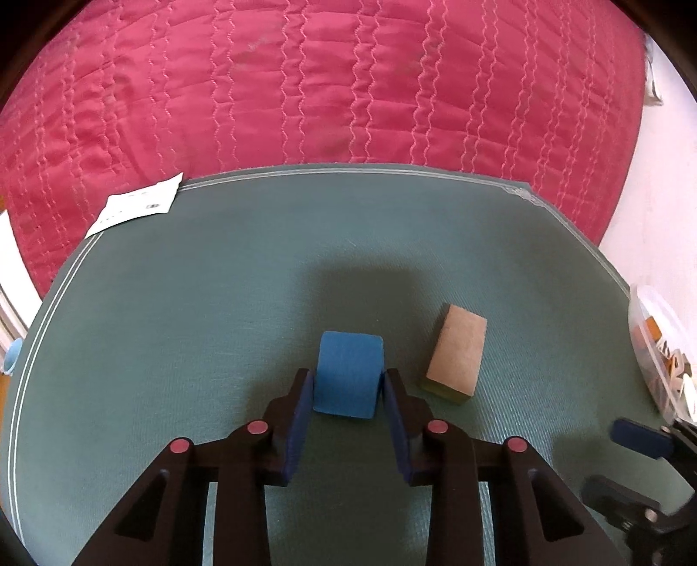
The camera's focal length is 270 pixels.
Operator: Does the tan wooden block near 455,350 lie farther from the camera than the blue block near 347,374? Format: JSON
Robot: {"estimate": true}
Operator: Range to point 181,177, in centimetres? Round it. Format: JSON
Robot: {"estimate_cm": 32}
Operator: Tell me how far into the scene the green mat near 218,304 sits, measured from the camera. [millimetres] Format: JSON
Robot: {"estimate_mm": 169}
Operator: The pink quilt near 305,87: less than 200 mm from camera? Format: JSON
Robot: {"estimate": false}
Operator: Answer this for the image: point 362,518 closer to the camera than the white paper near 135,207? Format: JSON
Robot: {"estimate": true}
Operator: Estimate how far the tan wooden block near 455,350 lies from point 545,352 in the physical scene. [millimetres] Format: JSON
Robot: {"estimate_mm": 89}
